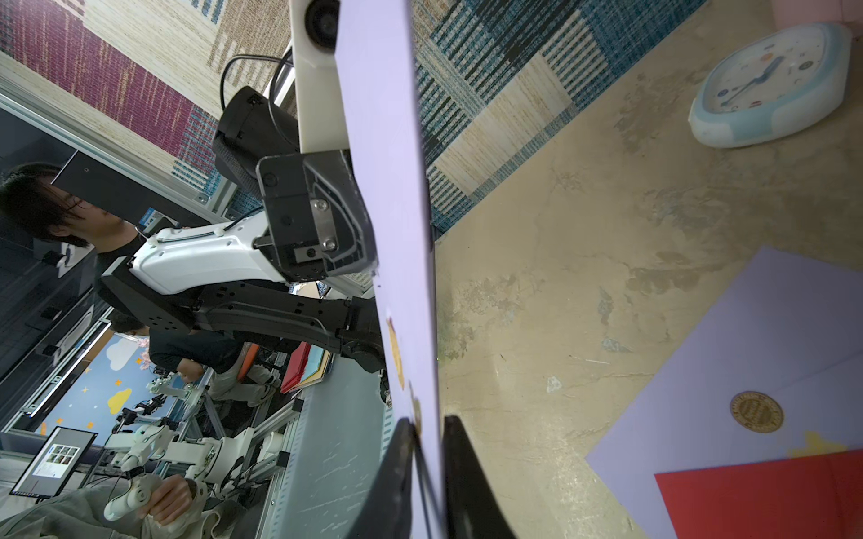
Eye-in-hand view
What lateral offset do the fingertips have to make up to be aligned with the red envelope @ column 759, row 492? I need it in centimeters. Number only. Use signs: + is right.
20.9
how far the lilac envelope @ column 777, row 339 from gripper fingers
I need it in centimeters. Number only.
27.6
How much more must the gripper move forward for its fingers to be level with the round gold seal @ column 756, row 410? I need it in centimeters. Number only.
8.4
How far do the fingertips need to slide left or right to match up with the round gold seal @ column 756, row 410? I need it in centimeters. Number only. Positive means right.
22.5
What offset, measured in the gripper's frame, separates the fingertips from the small clock @ column 774, row 88? I need it in centimeters. Number only. Use signs: + is right and up and forward.
(29.7, 10.0, 23.6)
Estimate depth: the red envelope @ column 759, row 492. I need it in centimeters. Number only.
19.1
